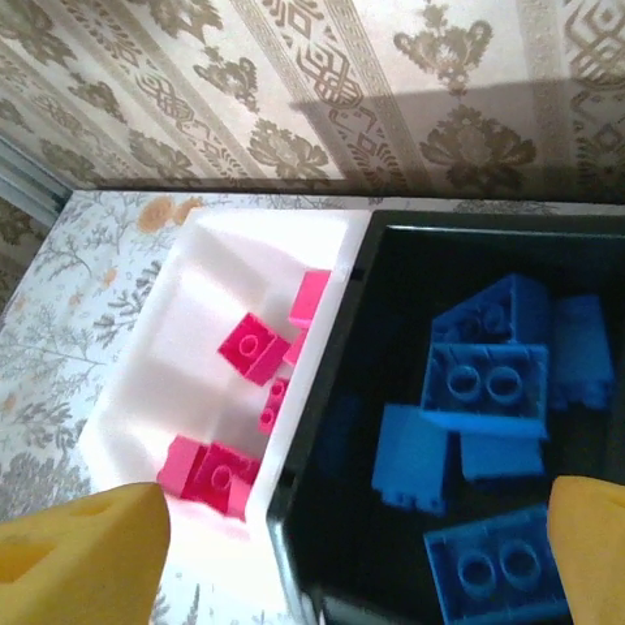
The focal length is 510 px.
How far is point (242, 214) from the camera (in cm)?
27.5
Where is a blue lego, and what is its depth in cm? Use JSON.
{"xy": [495, 569], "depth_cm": 18.0}
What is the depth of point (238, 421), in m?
0.31
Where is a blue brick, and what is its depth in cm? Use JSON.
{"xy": [486, 389], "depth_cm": 20.4}
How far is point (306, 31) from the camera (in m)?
0.26
